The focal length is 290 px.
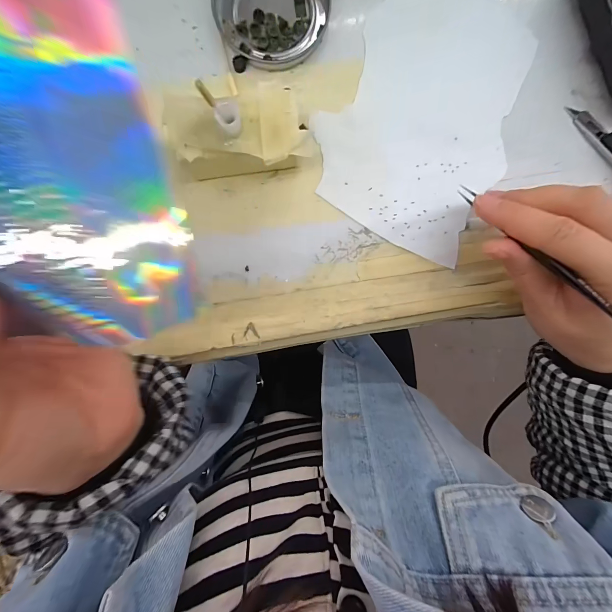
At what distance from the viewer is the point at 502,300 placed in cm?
21.7

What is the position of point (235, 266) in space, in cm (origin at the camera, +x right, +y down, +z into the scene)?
(-5.2, -2.9, 21.5)

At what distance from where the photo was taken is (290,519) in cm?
17.7

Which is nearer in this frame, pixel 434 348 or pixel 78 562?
pixel 78 562

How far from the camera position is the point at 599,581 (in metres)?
0.140

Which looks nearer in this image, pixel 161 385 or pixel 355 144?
pixel 161 385

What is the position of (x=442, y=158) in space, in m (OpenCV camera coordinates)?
(0.099, -0.108, 0.213)

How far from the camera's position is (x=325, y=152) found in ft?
0.692

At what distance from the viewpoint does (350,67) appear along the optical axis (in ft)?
0.685

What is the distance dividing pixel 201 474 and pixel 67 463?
0.504ft

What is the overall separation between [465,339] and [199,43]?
97.2 cm

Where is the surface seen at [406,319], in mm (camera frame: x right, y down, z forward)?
(78, 10, 227)

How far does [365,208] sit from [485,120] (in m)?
0.107

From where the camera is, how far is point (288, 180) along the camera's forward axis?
214 mm

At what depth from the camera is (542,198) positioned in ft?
0.531

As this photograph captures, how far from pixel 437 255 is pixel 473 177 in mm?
63

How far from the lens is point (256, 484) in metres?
0.195

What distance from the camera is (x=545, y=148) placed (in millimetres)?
214

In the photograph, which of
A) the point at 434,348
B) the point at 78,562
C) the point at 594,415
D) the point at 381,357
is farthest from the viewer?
the point at 434,348

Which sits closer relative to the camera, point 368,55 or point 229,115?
point 229,115

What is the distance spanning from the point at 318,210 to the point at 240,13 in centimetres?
14.7

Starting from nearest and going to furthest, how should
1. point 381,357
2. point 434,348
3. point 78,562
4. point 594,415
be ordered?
point 78,562 < point 594,415 < point 381,357 < point 434,348
